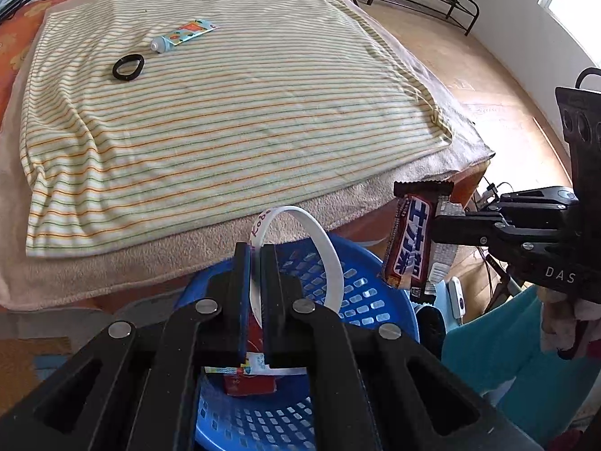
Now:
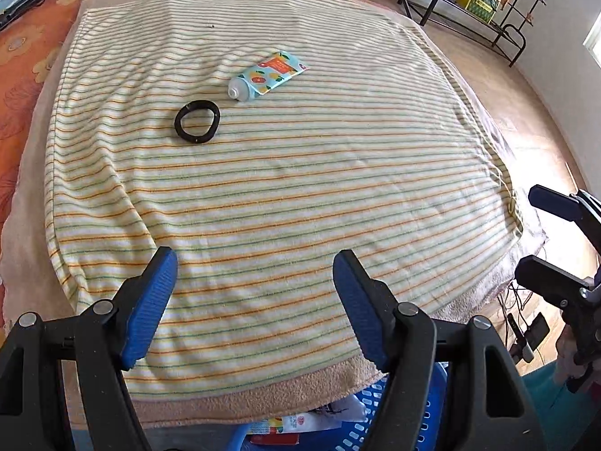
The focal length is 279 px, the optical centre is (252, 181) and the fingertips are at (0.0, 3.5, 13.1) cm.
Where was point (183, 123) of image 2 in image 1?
[118, 70]
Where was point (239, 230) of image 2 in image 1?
[152, 125]
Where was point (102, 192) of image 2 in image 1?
[60, 116]
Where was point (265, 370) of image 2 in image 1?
[168, 219]
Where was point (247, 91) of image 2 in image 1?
[163, 43]
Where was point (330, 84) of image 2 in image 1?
[236, 35]
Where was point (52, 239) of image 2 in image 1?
[23, 147]
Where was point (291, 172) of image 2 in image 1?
[194, 88]
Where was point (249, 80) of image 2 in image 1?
[166, 38]
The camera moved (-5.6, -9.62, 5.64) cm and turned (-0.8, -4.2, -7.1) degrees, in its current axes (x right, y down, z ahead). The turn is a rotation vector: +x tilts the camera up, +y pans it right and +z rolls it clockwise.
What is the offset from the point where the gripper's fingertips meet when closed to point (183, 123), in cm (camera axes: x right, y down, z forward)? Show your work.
Same point in image 1: (118, 70)
Lens distortion: too large to triangulate
Depth by eye ~ 21.7 cm
Right of the camera ~ -5.6 cm
Down from the camera ~ -4.7 cm
From the fingertips = (right, down, depth) - fingertips = (-5.6, -4.7, 21.7) - (0.0, 3.5, 13.1) = (-5.6, -8.2, 8.6) cm
Between the fingers? no
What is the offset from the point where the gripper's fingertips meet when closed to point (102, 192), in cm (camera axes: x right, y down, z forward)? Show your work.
Same point in image 1: (60, 116)
Lens distortion: too large to triangulate
Depth by eye ~ 17.3 cm
Right of the camera ~ -10.5 cm
Down from the camera ~ 0.7 cm
From the fingertips = (right, down, depth) - fingertips = (-10.5, 0.7, 17.3) - (0.0, 3.5, 13.1) = (-10.5, -2.8, 4.2) cm
Between the fingers? no
